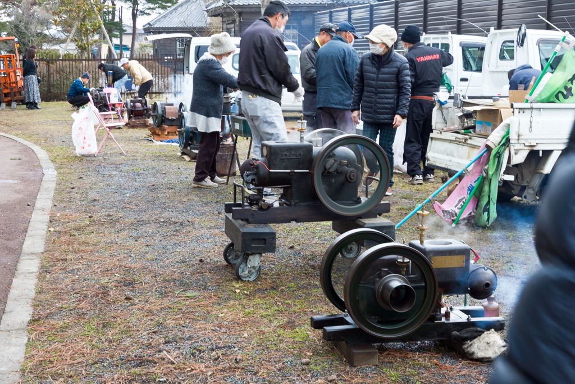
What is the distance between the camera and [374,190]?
4.64m

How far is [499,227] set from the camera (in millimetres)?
6031

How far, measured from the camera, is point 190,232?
18.9 ft

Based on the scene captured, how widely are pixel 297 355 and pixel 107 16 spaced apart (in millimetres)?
53832

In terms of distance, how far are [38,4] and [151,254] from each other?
35092mm

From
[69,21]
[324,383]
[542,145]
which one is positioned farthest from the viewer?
[69,21]

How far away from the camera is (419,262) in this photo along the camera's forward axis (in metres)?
3.06

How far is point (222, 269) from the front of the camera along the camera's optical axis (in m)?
4.70

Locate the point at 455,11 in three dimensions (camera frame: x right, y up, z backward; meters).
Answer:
(5.22, 5.61, -18.53)

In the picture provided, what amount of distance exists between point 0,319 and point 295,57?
45.3ft

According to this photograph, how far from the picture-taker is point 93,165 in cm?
982

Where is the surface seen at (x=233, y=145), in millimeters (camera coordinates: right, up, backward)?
(-730, 634, -8102)

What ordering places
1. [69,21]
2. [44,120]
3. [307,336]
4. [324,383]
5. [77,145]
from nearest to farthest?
[324,383], [307,336], [77,145], [44,120], [69,21]

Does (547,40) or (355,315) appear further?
(547,40)

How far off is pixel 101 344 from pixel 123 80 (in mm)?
17797

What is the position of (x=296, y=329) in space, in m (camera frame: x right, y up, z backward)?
(0.06, -0.82, -3.56)

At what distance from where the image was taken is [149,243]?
5.39m

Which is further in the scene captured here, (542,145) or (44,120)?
(44,120)

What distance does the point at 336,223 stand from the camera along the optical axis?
493cm

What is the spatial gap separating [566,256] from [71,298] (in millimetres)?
3610

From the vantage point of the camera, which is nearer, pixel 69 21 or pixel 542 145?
pixel 542 145

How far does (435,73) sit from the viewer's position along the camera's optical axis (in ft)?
26.3

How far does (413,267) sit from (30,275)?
9.53 feet
